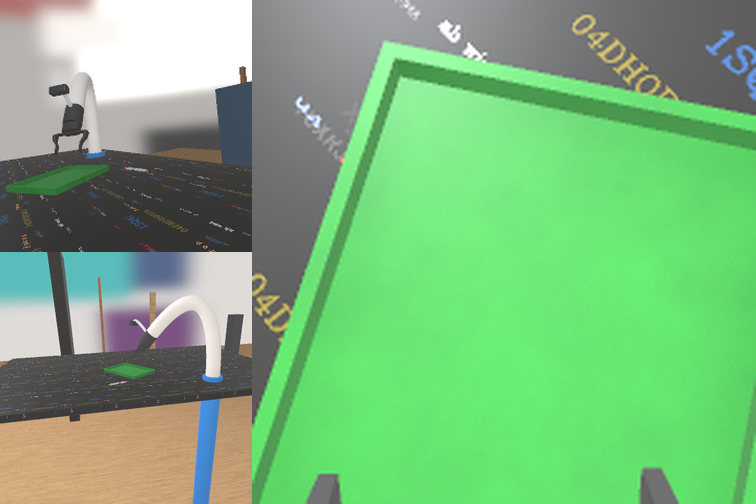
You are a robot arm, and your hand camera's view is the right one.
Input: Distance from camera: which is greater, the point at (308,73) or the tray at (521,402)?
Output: the point at (308,73)
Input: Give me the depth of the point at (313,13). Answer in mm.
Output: 303mm
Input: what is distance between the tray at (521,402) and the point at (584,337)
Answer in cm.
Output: 3.2cm
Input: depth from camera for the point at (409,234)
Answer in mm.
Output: 266mm
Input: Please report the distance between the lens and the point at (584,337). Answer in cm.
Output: 25.0cm
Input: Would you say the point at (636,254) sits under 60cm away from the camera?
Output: yes
